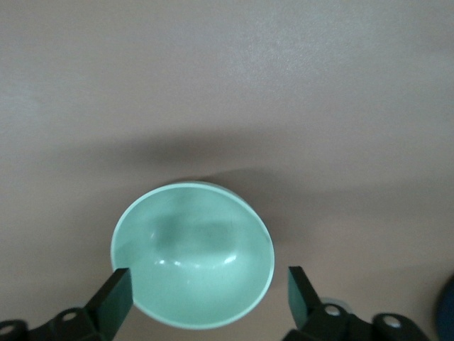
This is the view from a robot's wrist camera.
In this image, is the green bowl at column 194, row 245 less than 20 centimetres from the tips of the fingers? Yes
